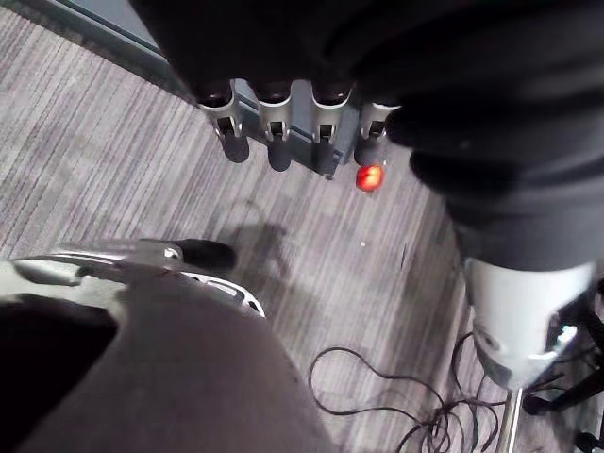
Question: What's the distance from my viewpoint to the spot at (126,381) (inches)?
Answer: 3.6 in.

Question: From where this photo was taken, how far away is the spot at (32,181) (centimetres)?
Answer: 47.8 cm.

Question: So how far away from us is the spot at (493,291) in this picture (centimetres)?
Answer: 8.7 cm.

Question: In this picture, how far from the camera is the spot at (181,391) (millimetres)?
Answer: 94 mm.

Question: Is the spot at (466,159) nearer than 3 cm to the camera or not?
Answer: No.

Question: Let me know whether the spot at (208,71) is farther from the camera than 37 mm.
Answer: Yes.

